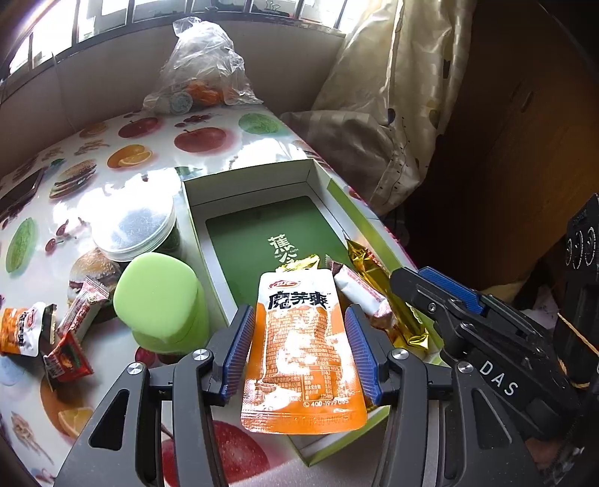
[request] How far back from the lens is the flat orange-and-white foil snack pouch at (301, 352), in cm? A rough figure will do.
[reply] 10 cm
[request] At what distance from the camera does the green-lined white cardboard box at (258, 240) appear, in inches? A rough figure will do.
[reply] 8 in
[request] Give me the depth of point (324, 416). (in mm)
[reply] 76 mm
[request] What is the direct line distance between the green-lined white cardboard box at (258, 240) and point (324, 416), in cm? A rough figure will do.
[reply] 16 cm
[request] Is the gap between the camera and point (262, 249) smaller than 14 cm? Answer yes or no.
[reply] no
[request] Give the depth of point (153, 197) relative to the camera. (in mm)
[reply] 145 mm
